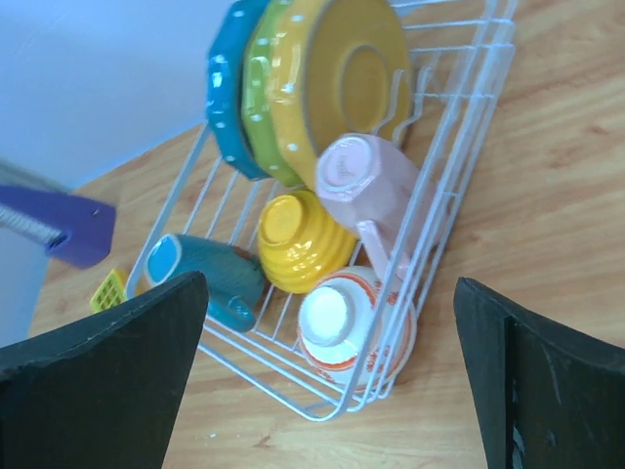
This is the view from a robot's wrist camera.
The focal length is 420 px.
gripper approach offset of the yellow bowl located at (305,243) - 0.17 m
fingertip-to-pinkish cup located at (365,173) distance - 0.17 m
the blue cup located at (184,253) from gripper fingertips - 0.29 m
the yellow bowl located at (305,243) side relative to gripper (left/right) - left
